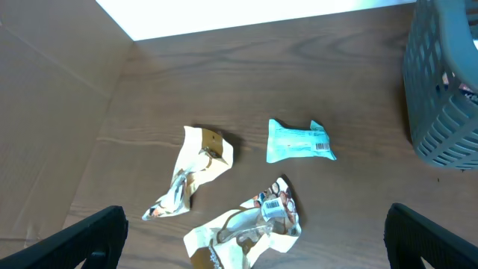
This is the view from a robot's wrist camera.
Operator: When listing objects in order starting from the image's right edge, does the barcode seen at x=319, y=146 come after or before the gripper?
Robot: before
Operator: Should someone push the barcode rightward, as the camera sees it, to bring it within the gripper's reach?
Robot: no
